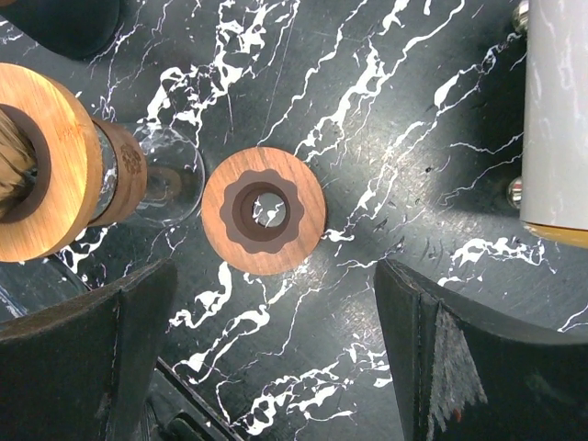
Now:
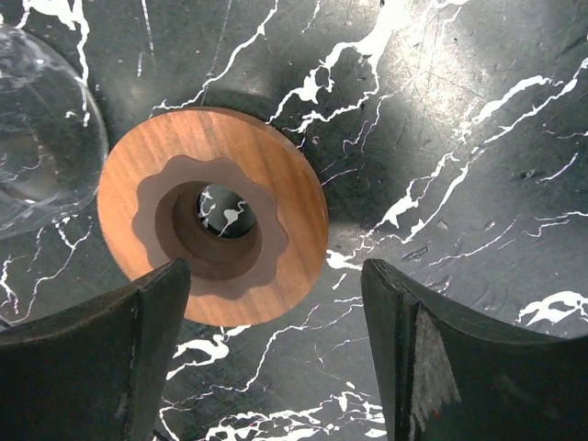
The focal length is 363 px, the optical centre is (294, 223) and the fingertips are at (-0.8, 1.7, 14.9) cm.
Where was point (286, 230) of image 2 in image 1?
[303, 204]
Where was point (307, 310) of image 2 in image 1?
[320, 274]
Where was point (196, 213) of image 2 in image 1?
[251, 214]
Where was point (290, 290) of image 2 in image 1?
[307, 242]
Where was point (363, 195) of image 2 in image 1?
[344, 192]
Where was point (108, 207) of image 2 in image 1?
[207, 203]
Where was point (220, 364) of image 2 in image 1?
[263, 330]
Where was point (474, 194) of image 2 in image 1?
[404, 184]
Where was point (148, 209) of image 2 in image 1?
[229, 202]
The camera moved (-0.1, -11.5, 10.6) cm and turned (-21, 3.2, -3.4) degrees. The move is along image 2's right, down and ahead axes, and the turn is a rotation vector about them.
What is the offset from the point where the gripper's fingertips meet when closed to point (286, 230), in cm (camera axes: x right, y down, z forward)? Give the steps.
Same point in image 1: (303, 204)
Lens distortion: small
With the camera's turn undone = (303, 204) rotated by (21, -3.2, 3.4) degrees = (288, 61)
Disparity in y = 61 - 230 = -169 px
Pixels from centre = 61 - 223 = -162 px
Depth = (focal length * move down - pixels from centre * move ahead) / disparity = (363 * (-11.5) - (-162) * 10.6) / (-169) = (-4174.5 - (-1717.2)) / (-169) = -2457.3 / (-169) = 14.5 cm
Right of the camera = (x - centre x) * depth / focal length = (286 - 294) * 14.5 / 363 = -0.3 cm
Down from the camera = (y - centre y) * depth / focal length = (230 - 223) * 14.5 / 363 = 0.3 cm
Offset = (right, down, depth) - fingertips = (-0.3, 0.3, 14.5) - (-0.8, 1.7, 14.9) = (0.5, -1.4, -0.4) cm
Between the fingers? maybe
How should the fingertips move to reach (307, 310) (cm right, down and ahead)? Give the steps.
Same point in image 1: (320, 274)
Lens distortion: small
With the camera's turn undone = (320, 274) rotated by (21, -3.2, 3.4) degrees = (301, 140)
Disparity in y = 140 - 310 = -170 px
Pixels from centre = 140 - 223 = -83 px
Depth = (focal length * move down - pixels from centre * move ahead) / disparity = (363 * (-11.5) - (-83) * 10.6) / (-170) = (-4174.5 - (-879.8)) / (-170) = -3294.7 / (-170) = 19.4 cm
Right of the camera = (x - centre x) * depth / focal length = (307 - 294) * 19.4 / 363 = 0.7 cm
Down from the camera = (y - centre y) * depth / focal length = (310 - 223) * 19.4 / 363 = 4.6 cm
Offset = (right, down, depth) - fingertips = (0.7, 4.6, 19.4) - (-0.8, 1.7, 14.9) = (1.5, 2.9, 4.5) cm
Between the fingers? no
